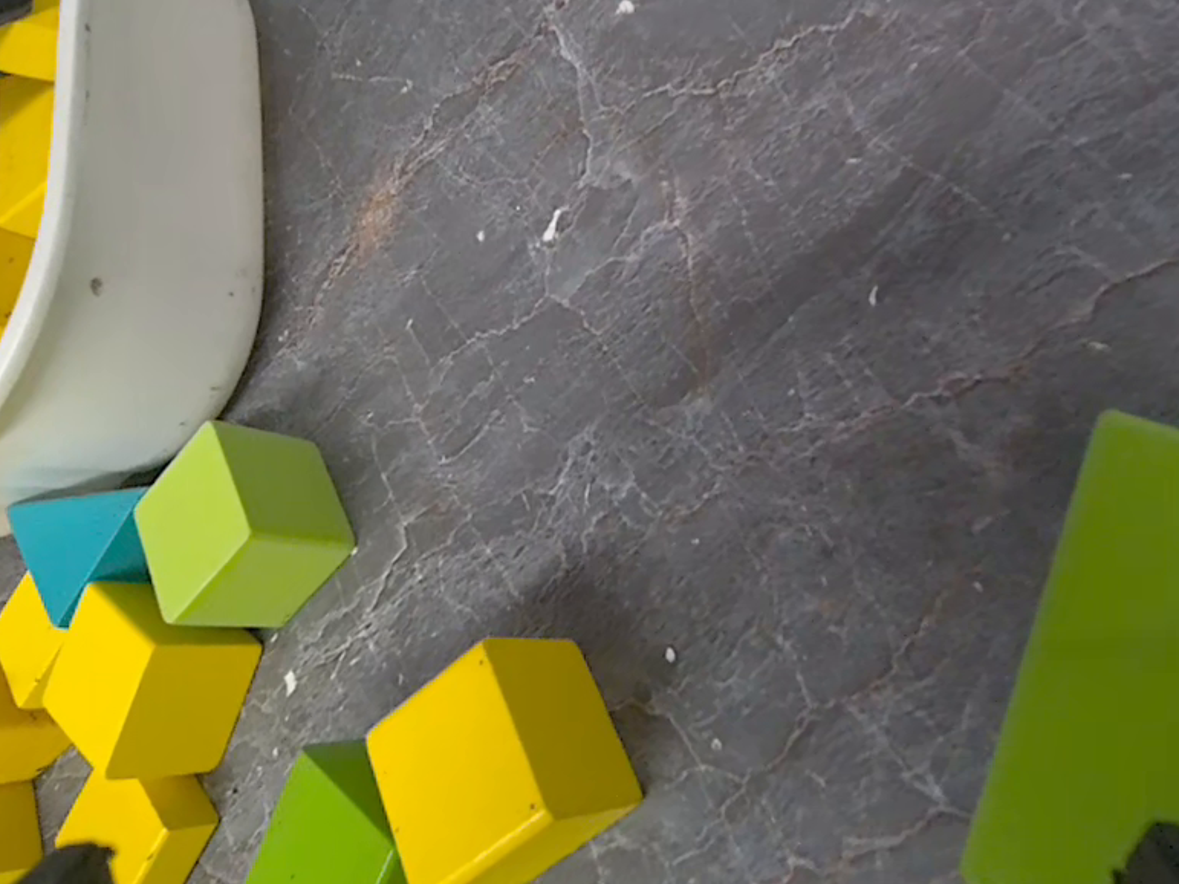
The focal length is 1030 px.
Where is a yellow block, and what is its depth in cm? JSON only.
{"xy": [500, 765], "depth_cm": 16.4}
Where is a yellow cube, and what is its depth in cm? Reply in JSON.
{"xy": [155, 822], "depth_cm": 22.4}
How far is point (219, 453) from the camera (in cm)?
21.7
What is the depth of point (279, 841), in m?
0.186
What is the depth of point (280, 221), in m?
0.271
